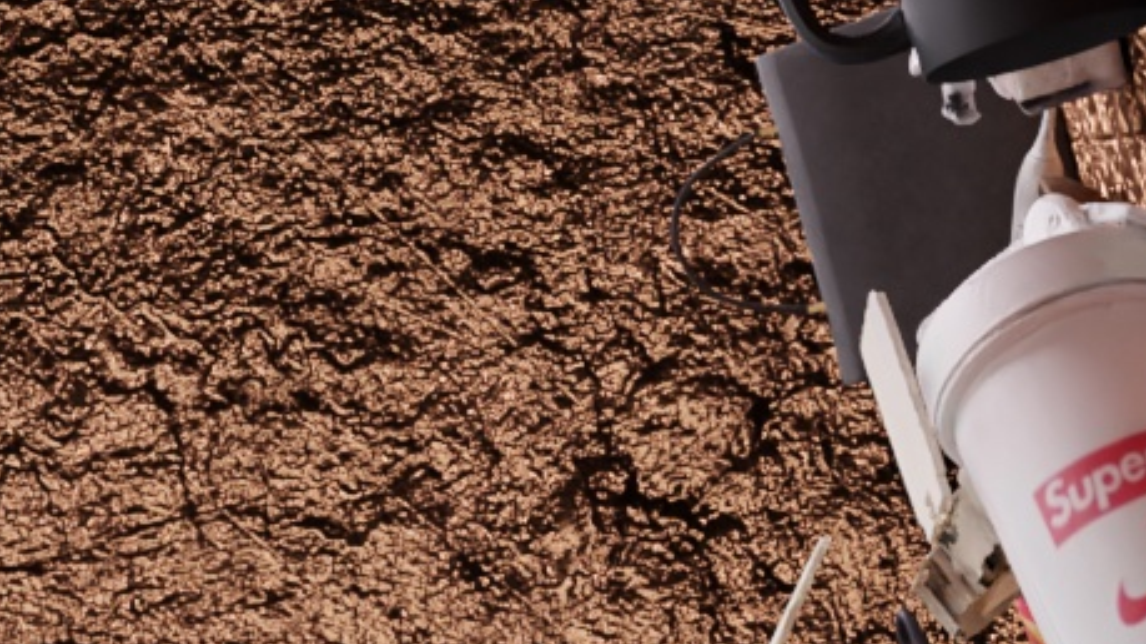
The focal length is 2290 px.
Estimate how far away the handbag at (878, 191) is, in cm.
111.7
